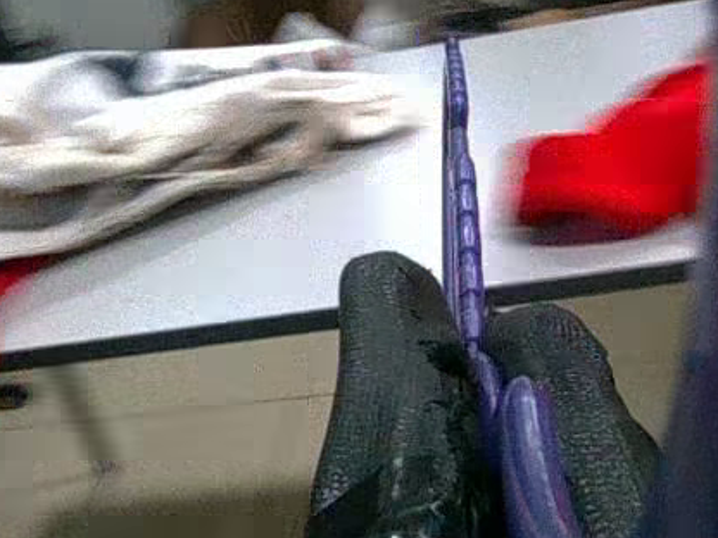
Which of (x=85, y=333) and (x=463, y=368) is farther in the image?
(x=85, y=333)

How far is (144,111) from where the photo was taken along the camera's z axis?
0.570m

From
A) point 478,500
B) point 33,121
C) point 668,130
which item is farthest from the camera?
point 33,121

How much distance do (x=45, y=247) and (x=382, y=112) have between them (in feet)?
1.017

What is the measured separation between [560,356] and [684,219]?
0.362 meters

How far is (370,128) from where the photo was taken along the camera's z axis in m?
0.635

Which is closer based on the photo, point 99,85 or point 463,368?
point 463,368

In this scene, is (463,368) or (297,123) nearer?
(463,368)

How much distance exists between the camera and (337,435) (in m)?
0.065

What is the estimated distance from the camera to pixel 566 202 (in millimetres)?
393

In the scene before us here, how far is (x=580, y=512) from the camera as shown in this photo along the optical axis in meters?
0.059

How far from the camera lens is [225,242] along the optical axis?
50.7cm

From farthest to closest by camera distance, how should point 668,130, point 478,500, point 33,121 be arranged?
point 33,121
point 668,130
point 478,500

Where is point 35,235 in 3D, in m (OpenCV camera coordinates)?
(-0.234, -0.025, 0.524)

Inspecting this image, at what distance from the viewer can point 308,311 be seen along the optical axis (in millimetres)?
403

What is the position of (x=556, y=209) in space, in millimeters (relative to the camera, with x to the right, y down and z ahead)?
(116, -35, 399)

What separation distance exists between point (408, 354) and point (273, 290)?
14.36 inches

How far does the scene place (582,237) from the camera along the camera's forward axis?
0.407m

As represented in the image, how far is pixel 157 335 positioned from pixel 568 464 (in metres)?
0.384

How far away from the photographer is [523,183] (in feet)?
1.349

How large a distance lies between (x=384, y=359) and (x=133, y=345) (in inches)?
14.91

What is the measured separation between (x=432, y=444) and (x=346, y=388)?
0.042ft

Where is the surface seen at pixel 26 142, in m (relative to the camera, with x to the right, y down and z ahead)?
(-0.243, -0.093, 0.528)
